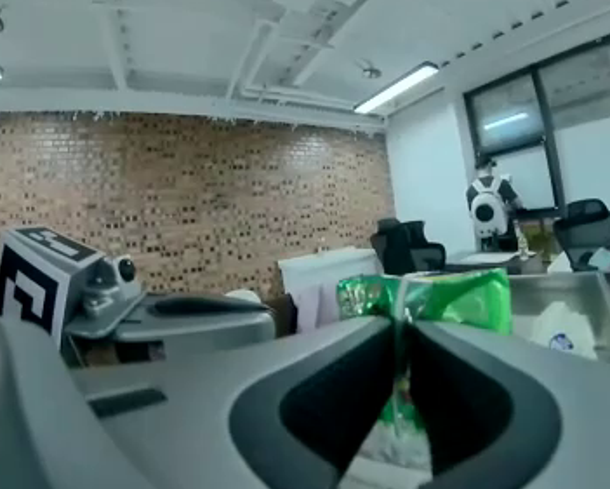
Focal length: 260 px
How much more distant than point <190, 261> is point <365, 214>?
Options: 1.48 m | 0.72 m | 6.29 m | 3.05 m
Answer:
0.72 m
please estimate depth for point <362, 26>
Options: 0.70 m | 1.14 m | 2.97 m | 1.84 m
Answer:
1.84 m
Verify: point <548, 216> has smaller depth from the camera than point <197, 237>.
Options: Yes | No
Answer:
Yes
